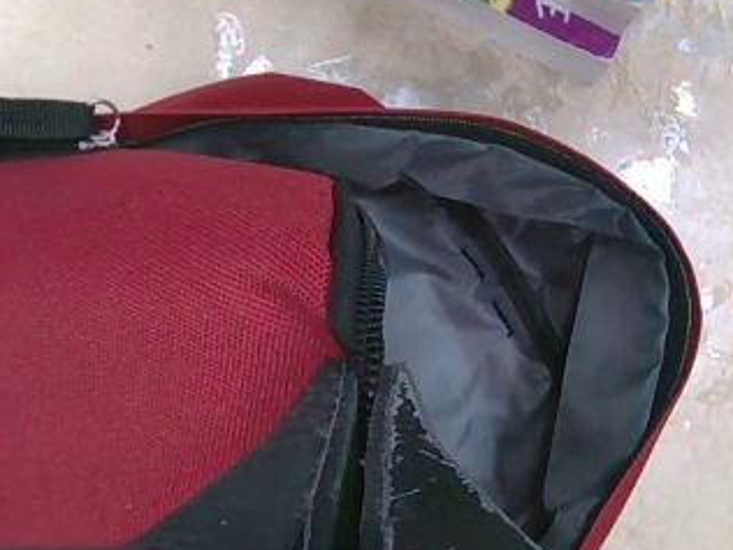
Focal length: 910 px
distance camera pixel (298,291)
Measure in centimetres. 15.7 centimetres.
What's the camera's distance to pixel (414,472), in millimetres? 98 millimetres.
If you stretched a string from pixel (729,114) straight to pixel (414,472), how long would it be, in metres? 0.396 metres.
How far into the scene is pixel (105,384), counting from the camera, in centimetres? 17.3 centimetres.
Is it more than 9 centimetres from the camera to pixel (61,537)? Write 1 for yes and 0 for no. 1
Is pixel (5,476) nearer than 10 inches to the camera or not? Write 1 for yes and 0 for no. 1
